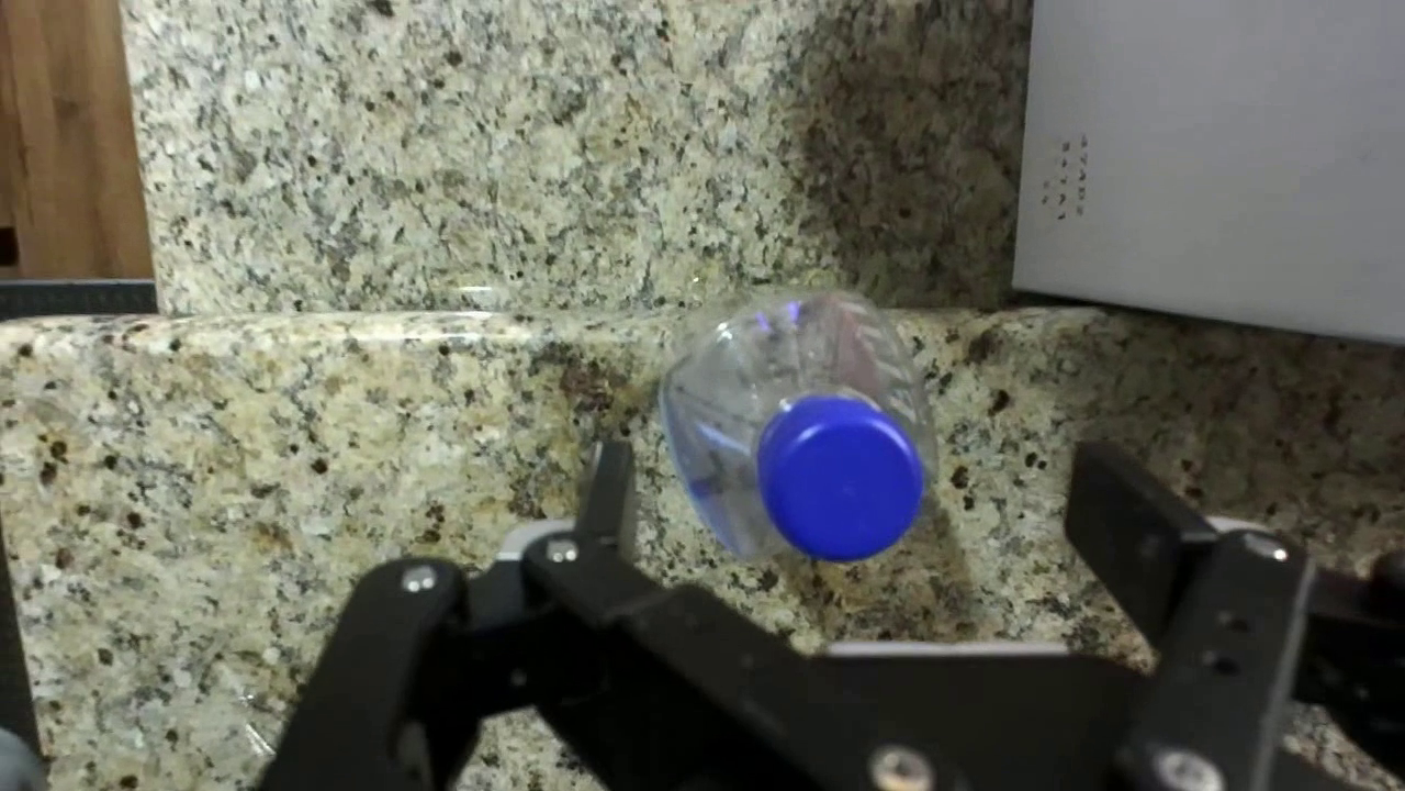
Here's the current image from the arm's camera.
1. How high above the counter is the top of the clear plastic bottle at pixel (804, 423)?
About 18.0 cm
